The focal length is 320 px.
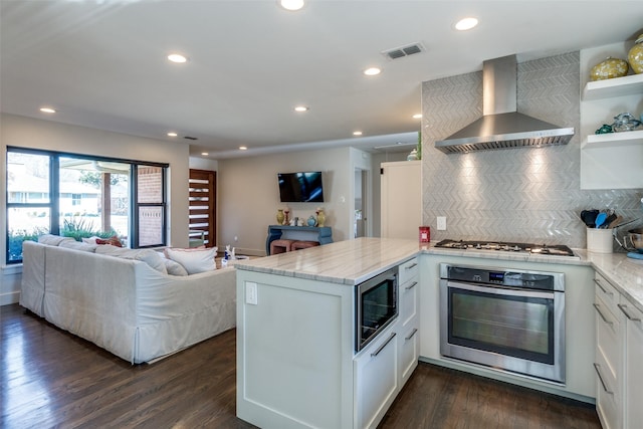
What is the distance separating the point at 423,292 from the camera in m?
2.61

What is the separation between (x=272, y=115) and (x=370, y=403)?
370 cm

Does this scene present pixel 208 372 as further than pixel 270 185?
No

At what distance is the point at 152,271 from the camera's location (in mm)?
2727

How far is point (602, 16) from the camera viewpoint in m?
2.05

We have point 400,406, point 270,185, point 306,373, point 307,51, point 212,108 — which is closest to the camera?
point 306,373

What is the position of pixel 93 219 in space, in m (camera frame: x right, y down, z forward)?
(-3.68, 0.08, 5.21)

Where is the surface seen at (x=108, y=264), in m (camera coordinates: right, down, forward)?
(-1.89, 0.44, 2.85)

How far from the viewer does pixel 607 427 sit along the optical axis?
176 centimetres

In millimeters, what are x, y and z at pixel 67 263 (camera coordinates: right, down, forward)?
(-2632, 511, 3340)

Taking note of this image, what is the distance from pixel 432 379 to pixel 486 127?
202 centimetres

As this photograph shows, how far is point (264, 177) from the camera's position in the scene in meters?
8.20

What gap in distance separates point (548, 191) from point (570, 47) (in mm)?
1105

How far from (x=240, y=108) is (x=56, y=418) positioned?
3.37 m

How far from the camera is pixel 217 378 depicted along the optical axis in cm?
246

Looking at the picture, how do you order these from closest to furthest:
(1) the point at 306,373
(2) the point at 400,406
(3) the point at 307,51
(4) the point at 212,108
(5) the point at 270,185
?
(1) the point at 306,373, (2) the point at 400,406, (3) the point at 307,51, (4) the point at 212,108, (5) the point at 270,185

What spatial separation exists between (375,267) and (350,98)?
98.6 inches

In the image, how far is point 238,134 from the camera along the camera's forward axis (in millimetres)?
5609

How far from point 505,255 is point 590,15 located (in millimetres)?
1612

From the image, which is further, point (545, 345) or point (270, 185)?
point (270, 185)

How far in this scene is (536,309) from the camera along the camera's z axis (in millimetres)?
2195

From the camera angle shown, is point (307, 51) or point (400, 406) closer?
point (400, 406)

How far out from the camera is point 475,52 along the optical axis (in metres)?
2.55
